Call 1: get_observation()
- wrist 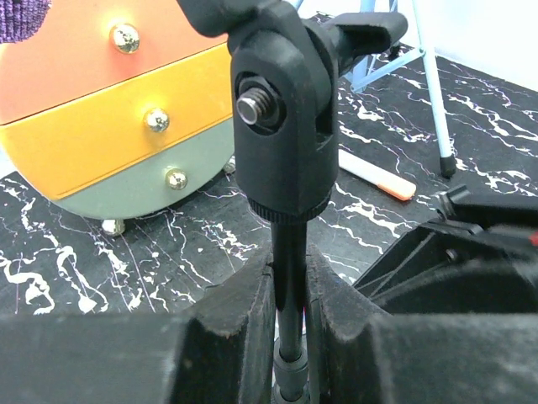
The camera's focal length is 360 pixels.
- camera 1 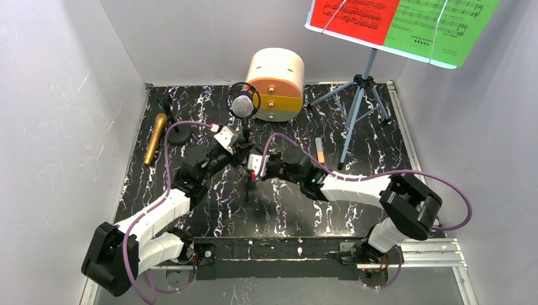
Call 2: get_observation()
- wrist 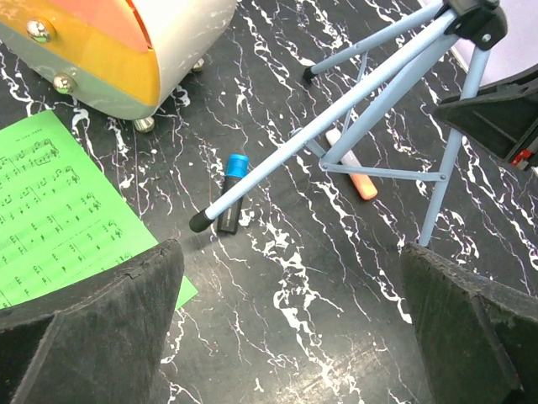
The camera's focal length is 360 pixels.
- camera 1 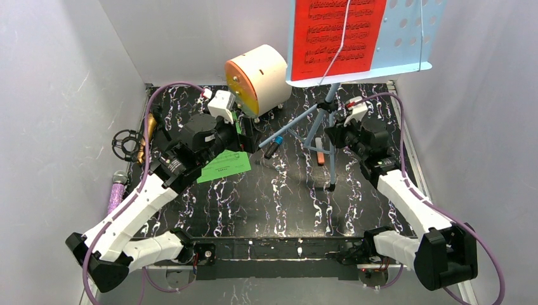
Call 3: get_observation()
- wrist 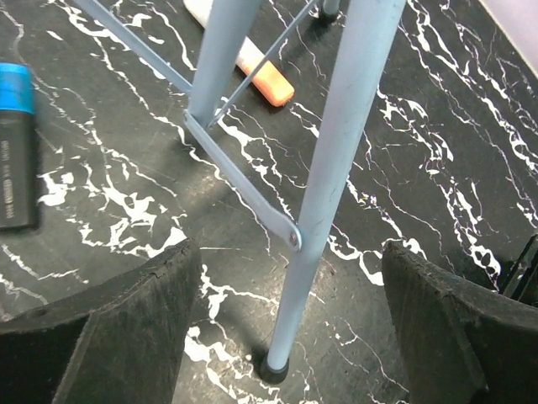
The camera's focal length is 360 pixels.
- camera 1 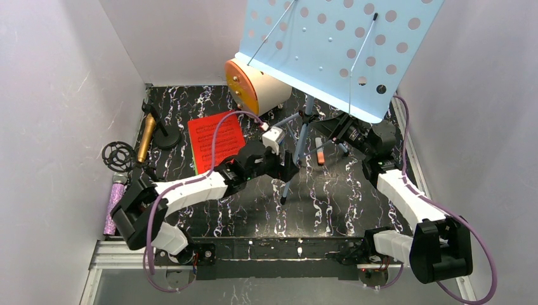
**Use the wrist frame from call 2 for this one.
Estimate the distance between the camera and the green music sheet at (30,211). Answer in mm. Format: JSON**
{"result_mm": 423}

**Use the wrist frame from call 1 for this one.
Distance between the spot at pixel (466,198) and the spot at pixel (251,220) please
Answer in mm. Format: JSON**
{"result_mm": 290}

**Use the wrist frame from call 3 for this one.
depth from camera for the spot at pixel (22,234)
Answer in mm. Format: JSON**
{"result_mm": 235}

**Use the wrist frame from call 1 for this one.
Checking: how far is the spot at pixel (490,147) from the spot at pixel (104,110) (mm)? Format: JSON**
{"result_mm": 477}

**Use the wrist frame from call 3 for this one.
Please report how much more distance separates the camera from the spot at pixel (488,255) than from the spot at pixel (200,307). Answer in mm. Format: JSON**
{"result_mm": 97}

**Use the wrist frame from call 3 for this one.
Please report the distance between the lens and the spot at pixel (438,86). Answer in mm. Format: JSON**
{"result_mm": 390}

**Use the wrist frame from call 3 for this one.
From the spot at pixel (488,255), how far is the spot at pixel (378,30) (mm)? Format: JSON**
{"result_mm": 341}

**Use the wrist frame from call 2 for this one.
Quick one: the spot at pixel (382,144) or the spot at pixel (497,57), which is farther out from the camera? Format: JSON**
{"result": "spot at pixel (497,57)"}

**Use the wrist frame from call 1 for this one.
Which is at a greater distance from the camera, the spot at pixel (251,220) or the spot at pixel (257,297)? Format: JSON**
{"result": "spot at pixel (251,220)"}

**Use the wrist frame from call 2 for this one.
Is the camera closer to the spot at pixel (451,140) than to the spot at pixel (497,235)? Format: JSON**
{"result": true}

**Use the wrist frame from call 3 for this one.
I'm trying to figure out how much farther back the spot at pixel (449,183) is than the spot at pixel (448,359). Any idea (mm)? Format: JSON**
{"result_mm": 279}

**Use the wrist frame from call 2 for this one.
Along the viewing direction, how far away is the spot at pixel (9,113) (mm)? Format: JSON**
{"result_mm": 460}

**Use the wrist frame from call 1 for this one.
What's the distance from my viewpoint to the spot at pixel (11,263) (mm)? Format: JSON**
{"result_mm": 411}

